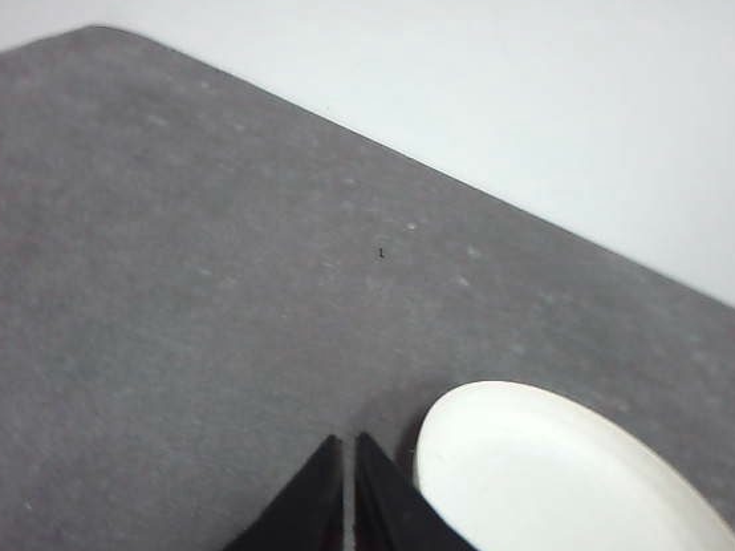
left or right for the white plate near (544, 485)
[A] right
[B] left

A

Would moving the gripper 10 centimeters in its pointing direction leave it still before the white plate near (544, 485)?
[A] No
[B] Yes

B

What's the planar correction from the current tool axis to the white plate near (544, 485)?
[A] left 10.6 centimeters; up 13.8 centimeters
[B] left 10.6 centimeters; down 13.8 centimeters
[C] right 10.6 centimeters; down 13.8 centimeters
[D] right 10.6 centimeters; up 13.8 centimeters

C

